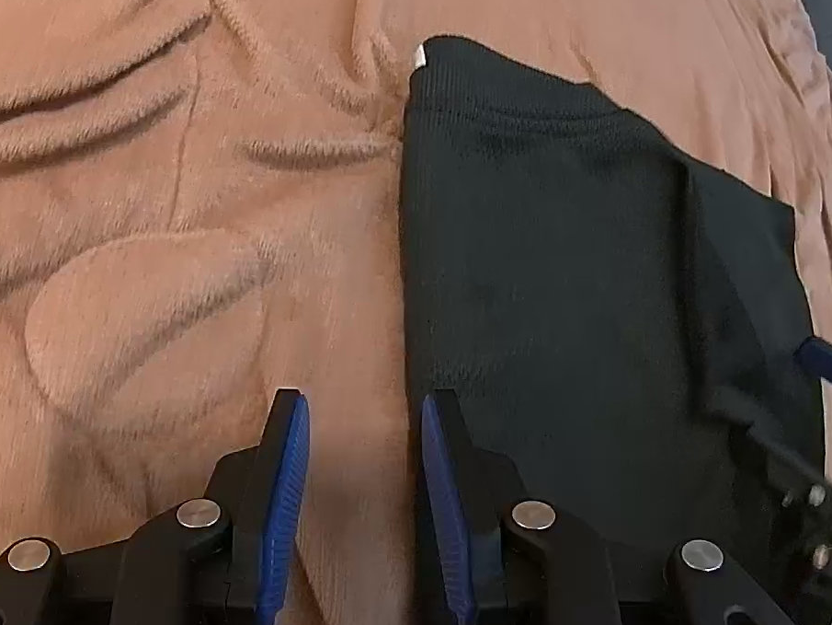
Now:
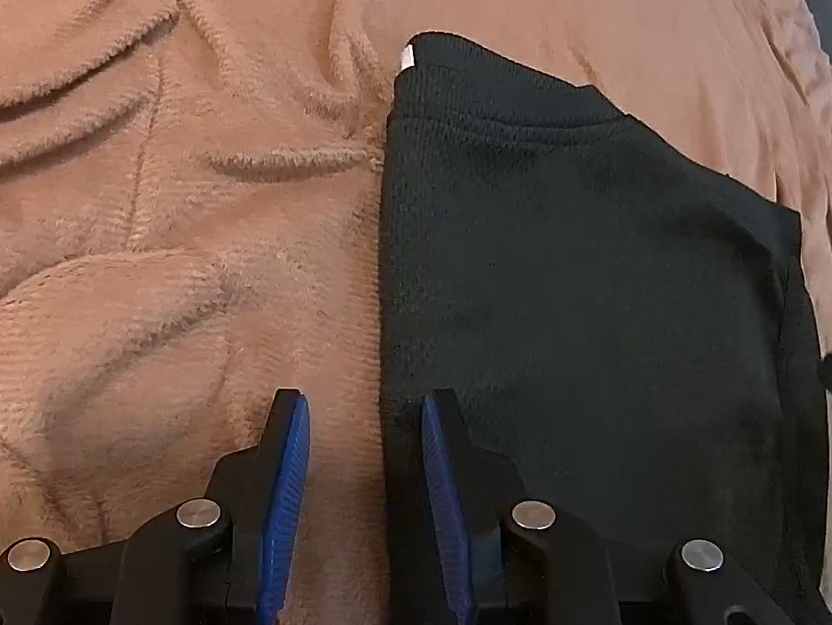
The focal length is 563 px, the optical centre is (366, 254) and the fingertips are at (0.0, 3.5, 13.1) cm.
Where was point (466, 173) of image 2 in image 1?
[474, 162]
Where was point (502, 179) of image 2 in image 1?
[508, 167]
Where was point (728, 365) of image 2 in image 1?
[725, 360]
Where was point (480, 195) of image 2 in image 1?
[487, 182]
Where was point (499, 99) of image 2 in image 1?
[505, 94]
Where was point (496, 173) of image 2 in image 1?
[502, 162]
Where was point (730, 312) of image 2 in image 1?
[726, 305]
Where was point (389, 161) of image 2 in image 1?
[406, 152]
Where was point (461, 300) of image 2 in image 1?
[472, 282]
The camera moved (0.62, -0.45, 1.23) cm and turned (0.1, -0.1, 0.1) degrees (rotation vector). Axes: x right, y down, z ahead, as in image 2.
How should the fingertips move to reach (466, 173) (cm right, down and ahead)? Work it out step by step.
Same point in image 1: (474, 162)
Lens distortion: too large to triangulate
Estimated depth ≈ 14.8 cm
Right of the camera = (x - centre x) · depth / focal length = (466 - 366) · 14.8 / 563 = 2.6 cm
Down from the camera = (y - centre y) · depth / focal length = (173 - 254) · 14.8 / 563 = -2.1 cm
Offset = (right, down, depth) - fingertips = (2.6, -2.1, 14.8) - (0.0, 3.5, 13.1) = (2.6, -5.6, 1.7) cm
Between the fingers? no
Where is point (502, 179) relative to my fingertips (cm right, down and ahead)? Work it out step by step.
Same point in image 1: (508, 167)
Lens distortion: too large to triangulate
Estimated depth ≈ 15.3 cm
Right of the camera = (x - centre x) · depth / focal length = (502 - 366) · 15.3 / 563 = 3.7 cm
Down from the camera = (y - centre y) · depth / focal length = (179 - 254) · 15.3 / 563 = -2.0 cm
Offset = (right, down, depth) - fingertips = (3.7, -2.0, 15.3) - (0.0, 3.5, 13.1) = (3.7, -5.5, 2.2) cm
Between the fingers? no
